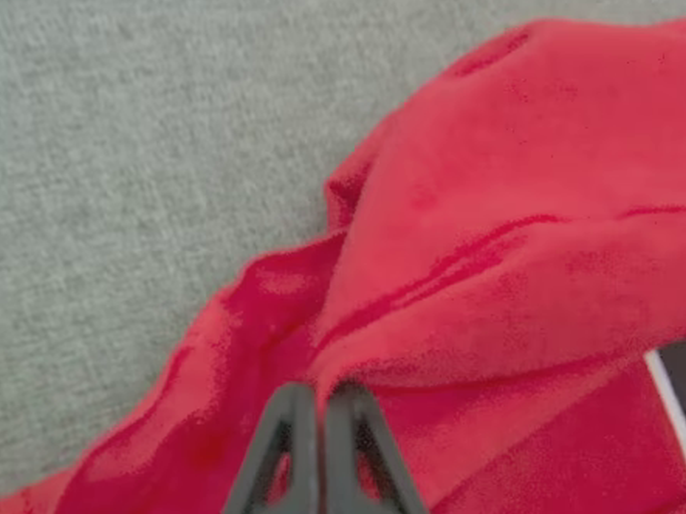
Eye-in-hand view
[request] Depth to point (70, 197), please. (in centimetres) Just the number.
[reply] 13.7
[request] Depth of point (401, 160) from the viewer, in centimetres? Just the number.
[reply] 12.5
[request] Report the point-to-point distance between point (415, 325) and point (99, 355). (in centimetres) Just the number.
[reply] 5.5
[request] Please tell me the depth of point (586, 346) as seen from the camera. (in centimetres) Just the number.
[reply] 12.4
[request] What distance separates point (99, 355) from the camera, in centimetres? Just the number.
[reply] 12.8
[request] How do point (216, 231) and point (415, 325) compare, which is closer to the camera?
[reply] point (415, 325)
